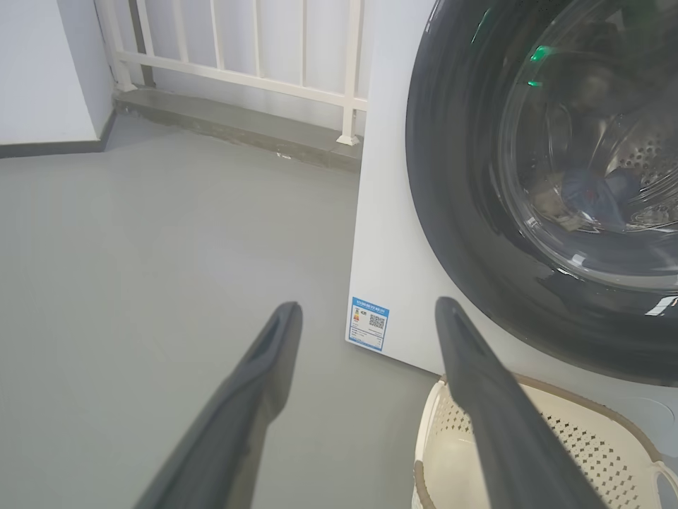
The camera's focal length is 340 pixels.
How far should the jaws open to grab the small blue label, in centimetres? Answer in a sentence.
That'd be about 6.6 cm.
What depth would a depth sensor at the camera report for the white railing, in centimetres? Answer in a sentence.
The depth is 114.3 cm.
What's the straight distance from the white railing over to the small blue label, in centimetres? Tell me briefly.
Roughly 98.0 cm.
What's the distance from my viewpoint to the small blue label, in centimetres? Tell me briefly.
Estimated at 57.8 cm.
